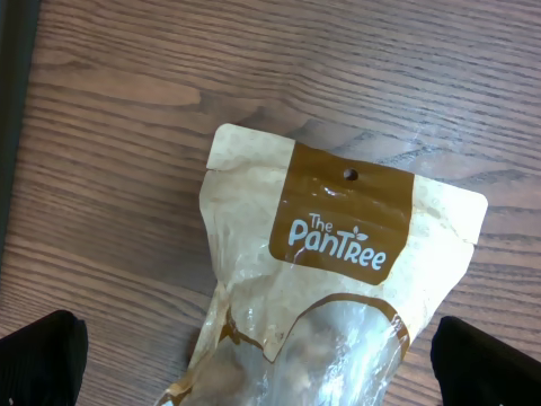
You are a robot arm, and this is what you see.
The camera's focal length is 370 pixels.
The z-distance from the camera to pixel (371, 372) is 207 mm.
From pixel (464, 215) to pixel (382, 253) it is 56 mm.
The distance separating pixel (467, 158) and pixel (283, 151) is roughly 103 mm.
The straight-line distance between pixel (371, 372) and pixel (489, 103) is 163 mm.
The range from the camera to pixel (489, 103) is 204 mm.
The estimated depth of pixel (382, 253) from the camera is 191 mm.
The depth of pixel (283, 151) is 199 mm.
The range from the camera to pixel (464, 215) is 207 mm.
